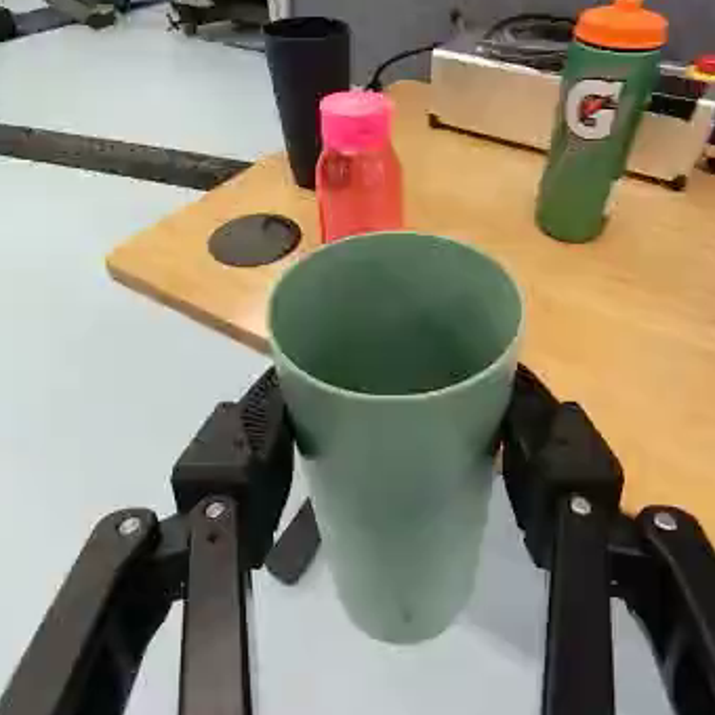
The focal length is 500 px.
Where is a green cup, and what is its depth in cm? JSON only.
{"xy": [400, 501], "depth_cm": 14.9}
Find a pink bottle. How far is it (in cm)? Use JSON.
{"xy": [360, 175], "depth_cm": 34.9}
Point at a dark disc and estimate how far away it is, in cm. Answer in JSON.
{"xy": [255, 240], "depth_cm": 49.9}
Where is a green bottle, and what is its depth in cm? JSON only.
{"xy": [596, 131], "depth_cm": 42.5}
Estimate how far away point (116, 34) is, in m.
3.472
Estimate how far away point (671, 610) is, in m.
0.105
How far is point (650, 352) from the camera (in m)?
0.392
